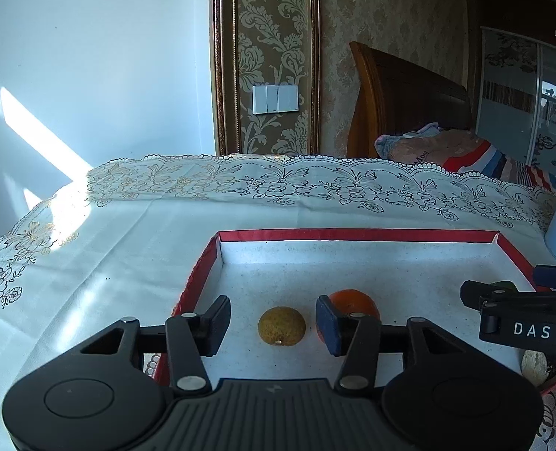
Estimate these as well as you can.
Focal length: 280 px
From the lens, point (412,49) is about 125.7 centimetres away.
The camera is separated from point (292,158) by 52.5 centimetres.
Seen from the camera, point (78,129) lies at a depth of 56.5 centimetres.
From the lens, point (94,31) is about 46.2 centimetres away.
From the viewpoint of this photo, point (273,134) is 87.2 centimetres away.
